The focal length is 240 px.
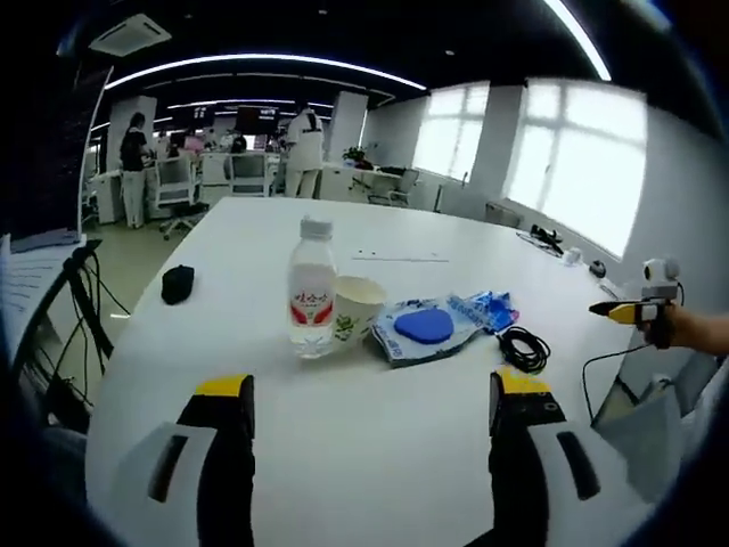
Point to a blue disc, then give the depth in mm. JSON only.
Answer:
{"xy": [427, 328], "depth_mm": 365}

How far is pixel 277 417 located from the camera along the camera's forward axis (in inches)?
7.96

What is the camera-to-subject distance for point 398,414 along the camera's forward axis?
9.29 inches

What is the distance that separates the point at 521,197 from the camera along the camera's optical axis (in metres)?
2.471

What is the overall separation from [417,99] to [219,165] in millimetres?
4585

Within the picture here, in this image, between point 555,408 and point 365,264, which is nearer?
point 555,408

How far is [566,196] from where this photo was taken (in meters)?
1.865

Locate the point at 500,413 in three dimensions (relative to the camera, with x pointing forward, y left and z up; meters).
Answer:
(0.072, -0.050, -0.055)

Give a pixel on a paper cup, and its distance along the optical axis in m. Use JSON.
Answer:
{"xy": [358, 308], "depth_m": 0.274}

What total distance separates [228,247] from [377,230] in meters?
0.483

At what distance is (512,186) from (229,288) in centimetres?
323.4

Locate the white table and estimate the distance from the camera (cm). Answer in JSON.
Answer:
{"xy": [377, 456], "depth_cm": 18.5}

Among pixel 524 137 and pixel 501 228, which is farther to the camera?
pixel 524 137

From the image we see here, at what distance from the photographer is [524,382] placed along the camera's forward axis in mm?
86

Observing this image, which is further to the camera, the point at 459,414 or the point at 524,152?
the point at 524,152

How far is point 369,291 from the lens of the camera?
31.1 centimetres

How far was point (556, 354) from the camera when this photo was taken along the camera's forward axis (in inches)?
14.16

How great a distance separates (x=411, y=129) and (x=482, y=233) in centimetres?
473.9

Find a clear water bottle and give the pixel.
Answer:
(312, 301)

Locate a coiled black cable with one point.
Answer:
[525,349]

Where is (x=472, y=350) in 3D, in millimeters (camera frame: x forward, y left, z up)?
(353, -163, -129)

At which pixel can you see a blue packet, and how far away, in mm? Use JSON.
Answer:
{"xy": [485, 308], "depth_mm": 434}

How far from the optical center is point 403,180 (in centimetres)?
343.6
